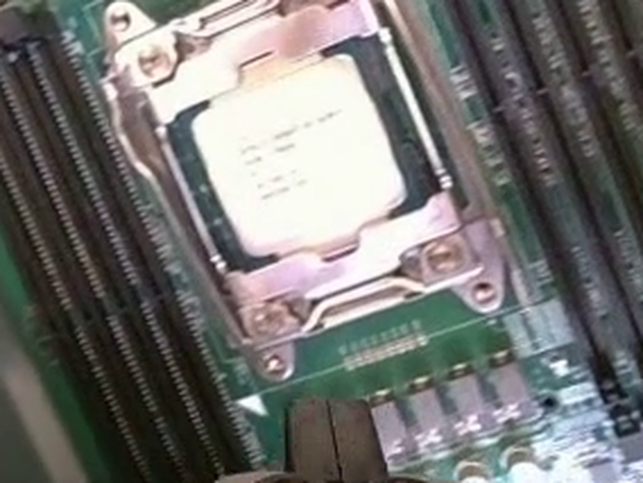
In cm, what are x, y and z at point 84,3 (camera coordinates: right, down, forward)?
(-6.0, -6.0, 21.7)

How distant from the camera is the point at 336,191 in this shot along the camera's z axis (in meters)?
0.214

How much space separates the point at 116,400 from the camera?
242mm

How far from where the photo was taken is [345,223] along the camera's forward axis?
21.6 cm

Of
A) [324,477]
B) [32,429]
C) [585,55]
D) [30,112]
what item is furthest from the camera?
[32,429]

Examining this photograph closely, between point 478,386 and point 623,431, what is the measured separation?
3.4 cm

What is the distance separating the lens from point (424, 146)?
8.32 inches

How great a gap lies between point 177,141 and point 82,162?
28 mm

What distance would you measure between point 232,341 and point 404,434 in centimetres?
5.0

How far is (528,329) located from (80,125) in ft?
0.403

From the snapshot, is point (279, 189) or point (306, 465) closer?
point (306, 465)

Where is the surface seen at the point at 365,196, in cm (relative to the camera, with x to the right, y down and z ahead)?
(1.0, -1.1, 21.4)

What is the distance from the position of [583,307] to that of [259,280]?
0.078 m

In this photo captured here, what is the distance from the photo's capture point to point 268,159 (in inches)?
8.41

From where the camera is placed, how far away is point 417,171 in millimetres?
212

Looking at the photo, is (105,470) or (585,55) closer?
(585,55)

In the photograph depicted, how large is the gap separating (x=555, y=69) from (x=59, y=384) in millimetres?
154

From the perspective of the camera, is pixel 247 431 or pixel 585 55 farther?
pixel 247 431

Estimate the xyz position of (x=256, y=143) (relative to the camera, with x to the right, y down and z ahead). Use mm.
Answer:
(-16, -23, 213)

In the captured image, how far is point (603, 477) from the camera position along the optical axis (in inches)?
9.13

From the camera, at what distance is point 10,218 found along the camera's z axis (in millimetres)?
231

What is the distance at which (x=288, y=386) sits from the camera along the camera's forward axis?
0.776 feet

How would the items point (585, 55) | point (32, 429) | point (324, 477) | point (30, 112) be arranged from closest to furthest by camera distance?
1. point (324, 477)
2. point (585, 55)
3. point (30, 112)
4. point (32, 429)
